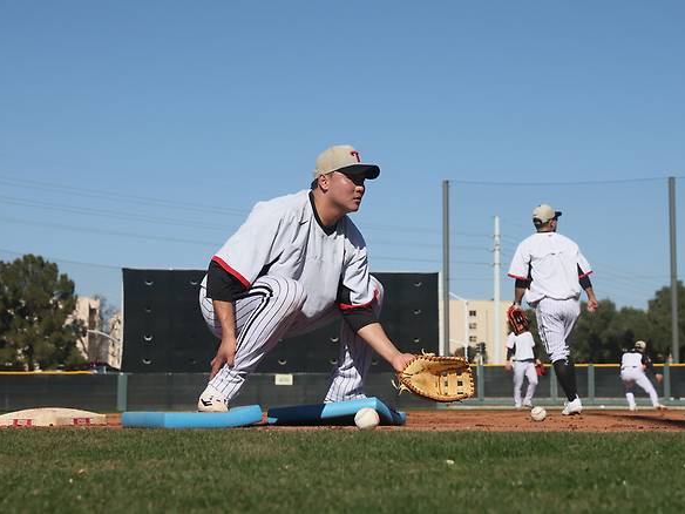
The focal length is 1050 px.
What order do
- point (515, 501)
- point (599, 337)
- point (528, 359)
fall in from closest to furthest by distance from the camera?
point (515, 501) < point (528, 359) < point (599, 337)

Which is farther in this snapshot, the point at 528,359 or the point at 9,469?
the point at 528,359

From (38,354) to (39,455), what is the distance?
3666cm

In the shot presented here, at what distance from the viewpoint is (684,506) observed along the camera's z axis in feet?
11.6

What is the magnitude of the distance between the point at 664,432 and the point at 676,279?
18792mm

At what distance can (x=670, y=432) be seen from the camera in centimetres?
598

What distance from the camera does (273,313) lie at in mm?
6463

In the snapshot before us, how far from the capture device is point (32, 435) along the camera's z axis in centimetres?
573

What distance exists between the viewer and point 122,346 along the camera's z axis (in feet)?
70.4

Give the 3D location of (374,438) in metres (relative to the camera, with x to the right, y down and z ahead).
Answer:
(0.16, 0.91, 5.30)

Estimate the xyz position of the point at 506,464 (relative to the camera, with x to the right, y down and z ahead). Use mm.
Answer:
(694, 879, 4484)

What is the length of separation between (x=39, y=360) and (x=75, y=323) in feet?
8.23

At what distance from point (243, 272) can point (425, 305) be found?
1561 centimetres

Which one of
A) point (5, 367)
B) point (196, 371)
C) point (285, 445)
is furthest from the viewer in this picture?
point (5, 367)

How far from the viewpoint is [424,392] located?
6.38m

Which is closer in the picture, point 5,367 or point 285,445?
point 285,445

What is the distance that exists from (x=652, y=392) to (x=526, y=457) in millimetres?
13647

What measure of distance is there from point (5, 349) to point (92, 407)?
62.4 feet

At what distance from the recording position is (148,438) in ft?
17.8

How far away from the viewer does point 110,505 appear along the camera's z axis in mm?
3562

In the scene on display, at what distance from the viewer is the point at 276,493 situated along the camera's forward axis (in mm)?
3753

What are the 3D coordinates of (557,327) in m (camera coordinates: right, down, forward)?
(1.85, 0.61, 9.08)
